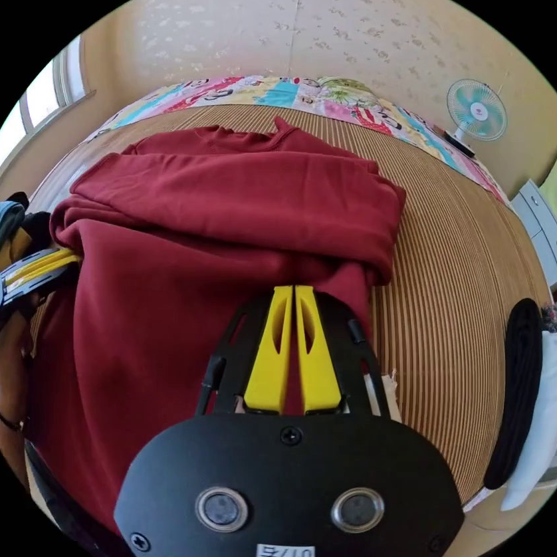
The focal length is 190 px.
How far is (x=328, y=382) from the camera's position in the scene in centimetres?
6.2

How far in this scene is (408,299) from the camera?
0.23 meters

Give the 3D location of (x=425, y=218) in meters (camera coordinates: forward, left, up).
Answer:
(0.323, -0.319, 0.140)

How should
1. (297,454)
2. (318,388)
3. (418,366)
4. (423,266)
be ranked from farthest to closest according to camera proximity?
1. (423,266)
2. (418,366)
3. (318,388)
4. (297,454)

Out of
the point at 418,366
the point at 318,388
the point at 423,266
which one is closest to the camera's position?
the point at 318,388

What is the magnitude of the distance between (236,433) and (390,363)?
0.22 meters

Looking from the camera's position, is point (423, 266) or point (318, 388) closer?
point (318, 388)

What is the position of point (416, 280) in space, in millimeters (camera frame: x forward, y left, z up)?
(248, -219, 1)

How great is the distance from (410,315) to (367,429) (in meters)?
0.24

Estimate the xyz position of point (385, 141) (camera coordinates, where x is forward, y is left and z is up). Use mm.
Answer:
(505, -374, 506)

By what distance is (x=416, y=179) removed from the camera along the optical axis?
1.305ft

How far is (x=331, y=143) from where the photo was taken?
43.1 cm

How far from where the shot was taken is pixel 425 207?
343 millimetres

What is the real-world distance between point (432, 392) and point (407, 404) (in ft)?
0.17

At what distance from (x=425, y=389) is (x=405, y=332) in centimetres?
8.6

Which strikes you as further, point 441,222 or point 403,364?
point 441,222

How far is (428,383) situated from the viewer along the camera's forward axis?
174 millimetres

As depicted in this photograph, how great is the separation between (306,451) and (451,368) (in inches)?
11.91

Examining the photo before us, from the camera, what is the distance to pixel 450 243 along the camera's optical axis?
0.985ft

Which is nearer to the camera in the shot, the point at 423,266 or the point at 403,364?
the point at 403,364

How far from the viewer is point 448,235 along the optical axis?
0.31 metres

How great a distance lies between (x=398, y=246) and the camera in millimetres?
270

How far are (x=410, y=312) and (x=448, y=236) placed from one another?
26.1cm
